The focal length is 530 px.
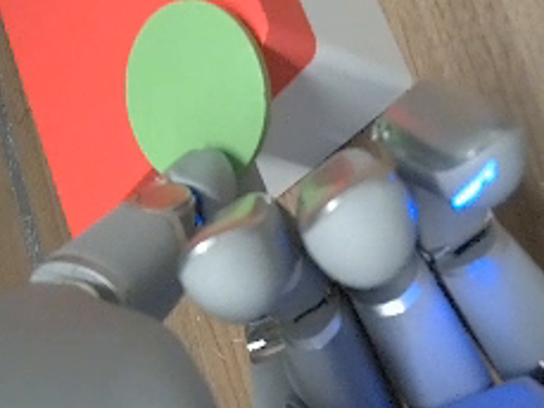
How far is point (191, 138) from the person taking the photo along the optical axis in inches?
5.37

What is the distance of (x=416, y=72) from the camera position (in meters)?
0.198

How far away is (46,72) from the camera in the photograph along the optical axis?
216 mm

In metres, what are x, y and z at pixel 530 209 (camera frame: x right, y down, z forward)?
(0.085, 0.002, 0.170)

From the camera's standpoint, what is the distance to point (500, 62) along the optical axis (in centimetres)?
17.9

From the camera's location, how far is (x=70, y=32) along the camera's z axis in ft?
0.669

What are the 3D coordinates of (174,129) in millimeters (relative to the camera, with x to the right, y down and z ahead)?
(-24, -16, 139)

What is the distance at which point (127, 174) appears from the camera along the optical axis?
0.604 ft

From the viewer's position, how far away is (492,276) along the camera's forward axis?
8.8 centimetres

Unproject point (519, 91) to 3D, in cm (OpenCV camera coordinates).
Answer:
(8.0, -3.3, 17.4)

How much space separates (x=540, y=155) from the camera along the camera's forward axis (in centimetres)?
16.9

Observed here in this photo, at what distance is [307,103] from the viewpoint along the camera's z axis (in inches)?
6.72
